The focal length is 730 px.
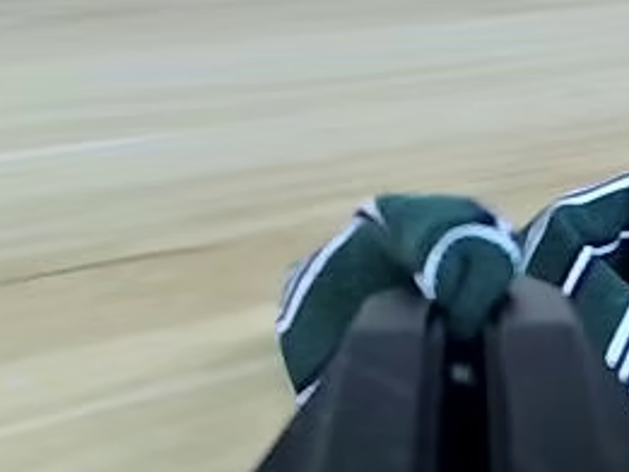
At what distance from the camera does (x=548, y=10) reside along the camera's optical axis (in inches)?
10.58

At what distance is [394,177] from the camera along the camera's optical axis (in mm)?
205

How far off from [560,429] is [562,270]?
0.189 ft

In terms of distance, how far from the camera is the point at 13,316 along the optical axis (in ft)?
0.56

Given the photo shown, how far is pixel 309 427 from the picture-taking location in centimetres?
6.8

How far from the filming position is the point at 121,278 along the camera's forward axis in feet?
0.58

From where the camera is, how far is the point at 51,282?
6.96 inches

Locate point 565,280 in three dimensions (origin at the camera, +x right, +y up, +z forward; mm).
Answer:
(41, -7, 116)

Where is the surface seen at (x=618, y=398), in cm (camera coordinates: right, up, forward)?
(2.9, -1.6, 6.6)

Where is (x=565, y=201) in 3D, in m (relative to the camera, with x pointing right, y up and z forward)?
(0.044, 0.006, 0.123)

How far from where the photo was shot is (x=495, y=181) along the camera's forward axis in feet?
0.66

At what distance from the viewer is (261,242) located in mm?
186

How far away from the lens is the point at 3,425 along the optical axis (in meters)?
0.15

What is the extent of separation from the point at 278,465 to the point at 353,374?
1.1 centimetres
